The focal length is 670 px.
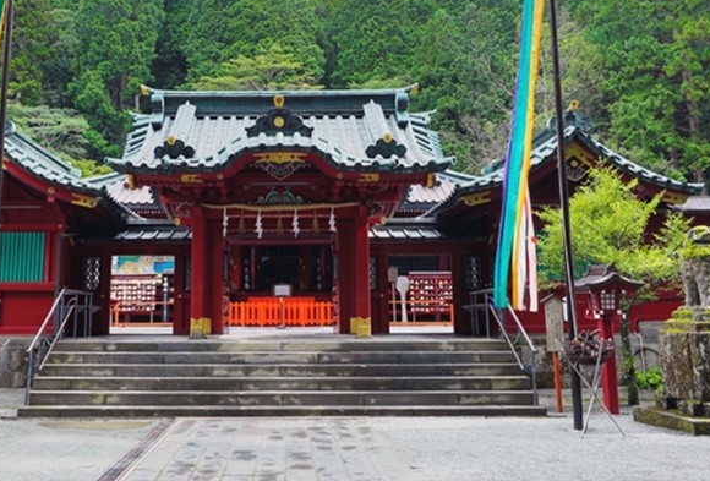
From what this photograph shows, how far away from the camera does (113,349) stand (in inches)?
442

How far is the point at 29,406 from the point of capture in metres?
9.60

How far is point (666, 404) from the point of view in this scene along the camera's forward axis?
8.82 metres

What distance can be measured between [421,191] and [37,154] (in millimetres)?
10588

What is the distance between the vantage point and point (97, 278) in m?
15.7

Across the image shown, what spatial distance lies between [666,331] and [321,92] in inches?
422

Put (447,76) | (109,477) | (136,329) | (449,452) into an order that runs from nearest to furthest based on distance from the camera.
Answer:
1. (109,477)
2. (449,452)
3. (136,329)
4. (447,76)

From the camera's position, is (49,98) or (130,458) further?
(49,98)

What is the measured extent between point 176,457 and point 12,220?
29.5 ft

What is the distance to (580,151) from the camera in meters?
14.5

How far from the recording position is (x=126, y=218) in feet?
52.4

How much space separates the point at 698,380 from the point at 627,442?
1194mm

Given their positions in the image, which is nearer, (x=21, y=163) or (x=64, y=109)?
(x=21, y=163)

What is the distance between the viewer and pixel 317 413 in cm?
1001

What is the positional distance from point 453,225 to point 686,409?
8567mm

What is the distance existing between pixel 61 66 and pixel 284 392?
33205 mm

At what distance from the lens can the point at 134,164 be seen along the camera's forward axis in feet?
39.4

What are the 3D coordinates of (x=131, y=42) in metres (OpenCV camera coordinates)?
(-12.43, -11.03, 35.48)

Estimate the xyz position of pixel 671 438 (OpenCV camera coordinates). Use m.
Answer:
(3.41, 2.14, 7.86)

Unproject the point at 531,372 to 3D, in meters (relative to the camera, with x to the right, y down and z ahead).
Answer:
(2.69, 2.02, 10.84)

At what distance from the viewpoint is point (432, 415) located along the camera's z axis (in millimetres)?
10188

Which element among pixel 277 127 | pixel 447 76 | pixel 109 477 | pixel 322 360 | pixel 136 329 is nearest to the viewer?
pixel 109 477

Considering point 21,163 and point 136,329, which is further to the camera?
point 136,329
